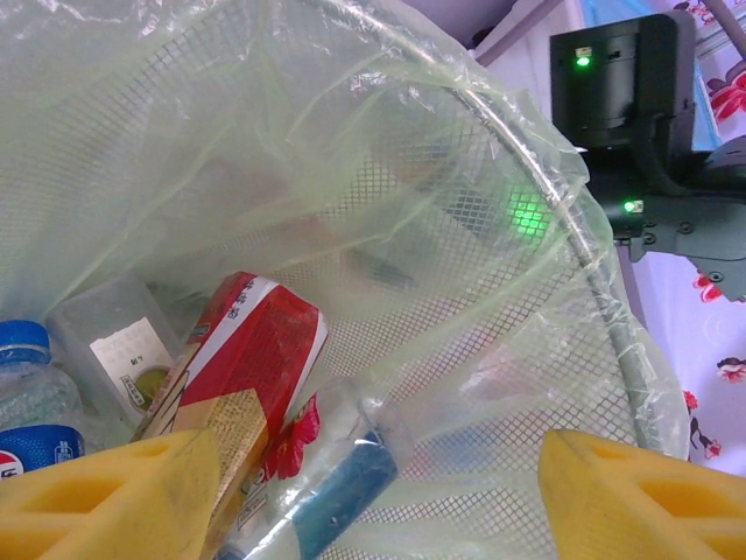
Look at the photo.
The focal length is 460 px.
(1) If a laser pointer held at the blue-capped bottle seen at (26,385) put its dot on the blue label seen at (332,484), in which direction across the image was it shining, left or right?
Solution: right
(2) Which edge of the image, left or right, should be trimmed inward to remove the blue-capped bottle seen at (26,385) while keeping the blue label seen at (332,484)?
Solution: left
